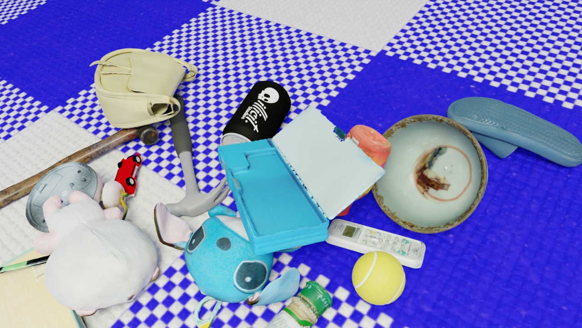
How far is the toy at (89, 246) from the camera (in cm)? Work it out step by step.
Endpoints: (34, 247), (156, 247)
Real size ≈ 16.4 cm
Apparent size = 156 − 34 = 122 px
Focal length ≈ 420 px
Depth = focal length × real size / apparent size = 420 × 16.4 / 122 = 56.5 cm
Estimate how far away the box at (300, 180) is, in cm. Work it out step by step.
Endpoints: (245, 230), (383, 169)
Real size ≈ 20.4 cm
Apparent size = √((383 − 245)² + (230 − 169)²) = 151 px
Depth = focal length × real size / apparent size = 420 × 20.4 / 151 = 56.7 cm
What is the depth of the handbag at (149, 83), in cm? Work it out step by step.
Endpoints: (89, 66), (194, 66)
Real size ≈ 20.3 cm
Apparent size = 194 − 89 = 105 px
Depth = focal length × real size / apparent size = 420 × 20.3 / 105 = 81.2 cm
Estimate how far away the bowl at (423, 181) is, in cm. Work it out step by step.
Endpoints: (430, 114), (430, 233)
Real size ≈ 16.8 cm
Apparent size = 233 − 114 = 119 px
Depth = focal length × real size / apparent size = 420 × 16.8 / 119 = 59.3 cm
